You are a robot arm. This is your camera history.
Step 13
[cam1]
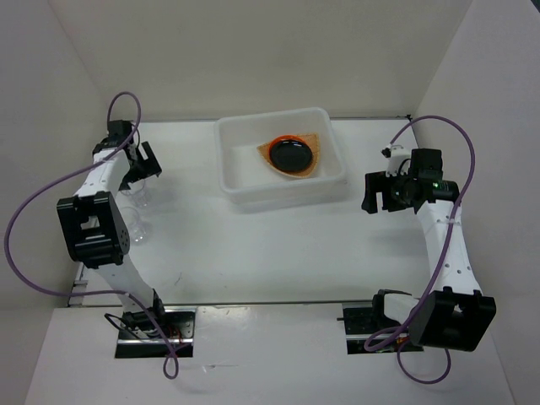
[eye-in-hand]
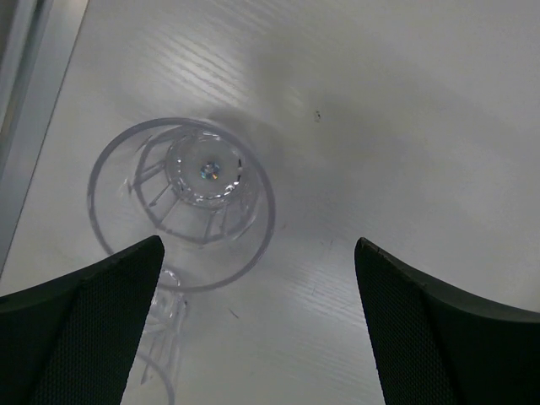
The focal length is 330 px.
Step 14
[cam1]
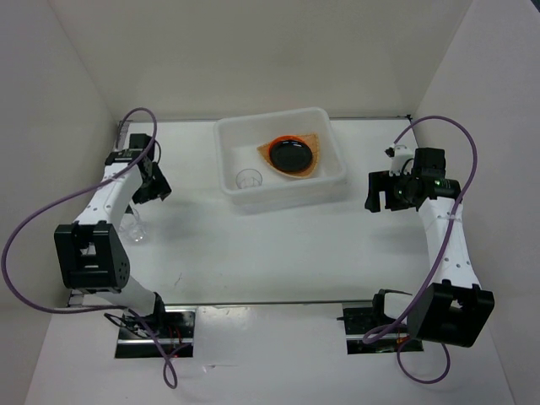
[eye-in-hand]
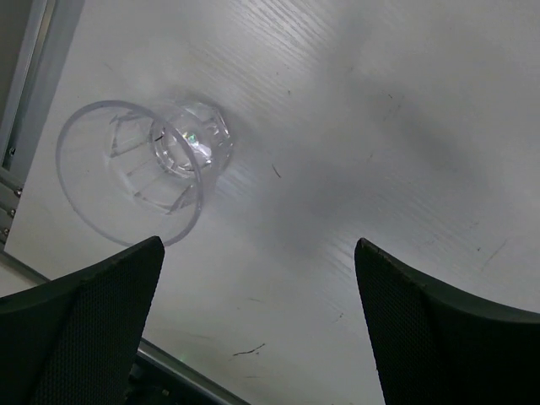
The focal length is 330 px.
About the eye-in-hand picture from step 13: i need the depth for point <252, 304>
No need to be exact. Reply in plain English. Roughly 272 millimeters.
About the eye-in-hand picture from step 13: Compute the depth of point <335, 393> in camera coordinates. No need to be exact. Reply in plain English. It's roughly 307 millimeters from the lens.
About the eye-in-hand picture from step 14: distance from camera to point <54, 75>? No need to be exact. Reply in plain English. Roughly 258 millimeters from the viewpoint.
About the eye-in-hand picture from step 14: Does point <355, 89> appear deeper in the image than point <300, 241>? No
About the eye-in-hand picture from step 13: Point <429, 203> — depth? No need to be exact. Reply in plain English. 244 millimeters.
